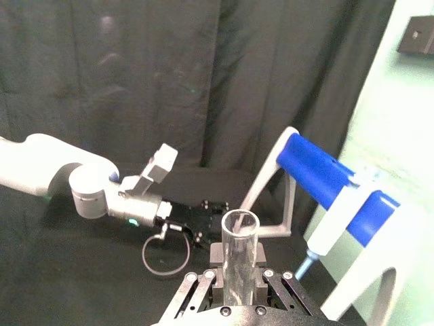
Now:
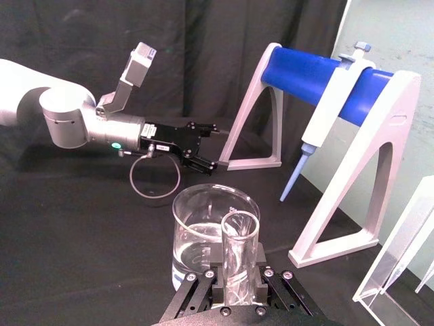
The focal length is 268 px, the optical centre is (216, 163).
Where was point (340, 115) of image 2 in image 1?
[347, 229]
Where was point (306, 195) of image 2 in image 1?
[312, 275]
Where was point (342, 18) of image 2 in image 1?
[363, 87]
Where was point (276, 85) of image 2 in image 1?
[289, 172]
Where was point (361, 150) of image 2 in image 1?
[364, 274]
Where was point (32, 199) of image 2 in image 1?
[52, 261]
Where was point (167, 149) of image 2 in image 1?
[180, 229]
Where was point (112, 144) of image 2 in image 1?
[130, 220]
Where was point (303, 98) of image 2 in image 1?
[314, 196]
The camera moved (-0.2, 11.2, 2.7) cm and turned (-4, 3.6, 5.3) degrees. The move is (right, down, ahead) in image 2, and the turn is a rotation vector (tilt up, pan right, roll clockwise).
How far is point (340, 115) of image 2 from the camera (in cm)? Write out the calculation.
Same point in image 1: (347, 229)
Lens distortion: small
Corrected for the turn = (347, 229) rotated by (4, -3.6, -5.3) degrees = (330, 197)
Parallax in y = 197 - 115 = 82 px
Pixels from centre = 197 - 163 = 34 px
Depth = (focal length × move down - pixels from centre × move ahead) / parallax = (268 × 11.2 - 34 × 2.7) / 82 = (3001.6 - 91.8) / 82 = 2909.8 / 82 = 35.5 cm
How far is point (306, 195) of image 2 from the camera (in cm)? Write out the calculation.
Same point in image 1: (312, 275)
Lens distortion: small
Corrected for the turn = (312, 275) rotated by (4, -3.6, -5.3) degrees = (300, 244)
Parallax in y = 244 - 195 = 49 px
Pixels from centre = 244 - 163 = 81 px
Depth = (focal length × move down - pixels from centre × move ahead) / parallax = (268 × 11.2 - 81 × 2.7) / 49 = (3001.6 - 218.7) / 49 = 2782.9 / 49 = 56.8 cm
